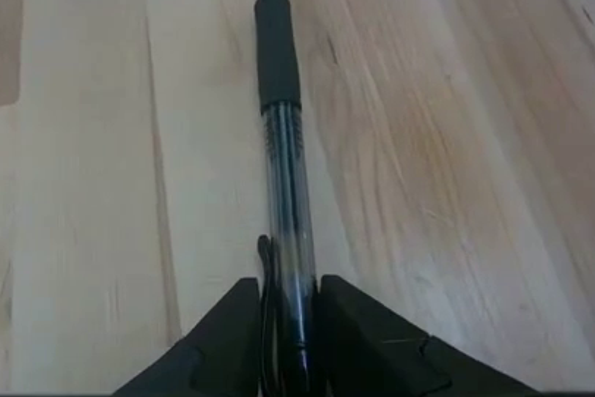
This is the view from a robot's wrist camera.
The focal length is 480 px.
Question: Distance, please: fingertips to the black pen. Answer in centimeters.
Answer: 2.0

